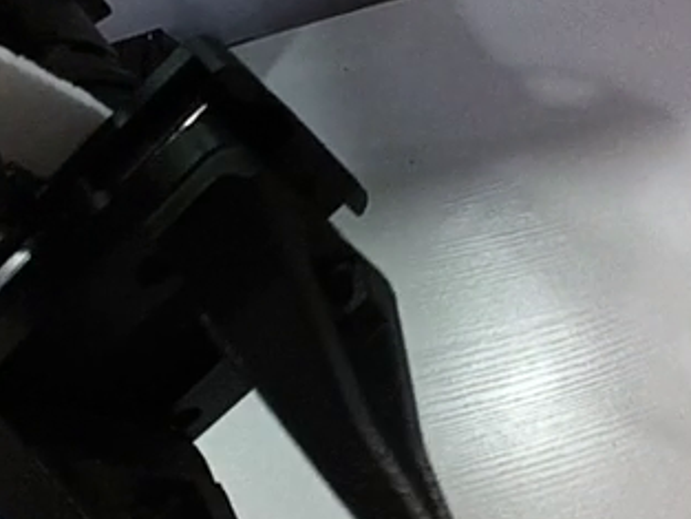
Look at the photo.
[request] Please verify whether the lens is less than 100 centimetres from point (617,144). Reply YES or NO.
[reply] YES
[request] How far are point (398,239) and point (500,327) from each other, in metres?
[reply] 0.098 metres
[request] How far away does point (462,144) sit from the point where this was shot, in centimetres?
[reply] 54.6 centimetres
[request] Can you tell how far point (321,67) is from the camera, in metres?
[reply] 0.635 metres
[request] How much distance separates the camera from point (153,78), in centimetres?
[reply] 13.1 centimetres
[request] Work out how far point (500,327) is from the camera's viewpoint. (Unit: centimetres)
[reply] 45.1 centimetres
